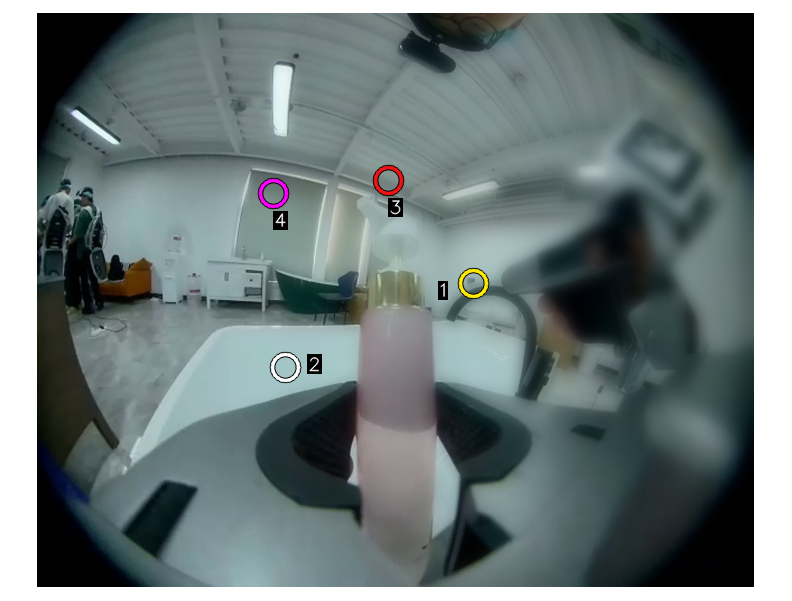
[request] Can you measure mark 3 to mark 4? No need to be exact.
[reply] 2.5 m
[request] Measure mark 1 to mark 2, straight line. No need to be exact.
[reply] 4.4 m
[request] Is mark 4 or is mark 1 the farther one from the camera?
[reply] Mark 1
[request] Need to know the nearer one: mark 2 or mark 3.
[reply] Mark 2
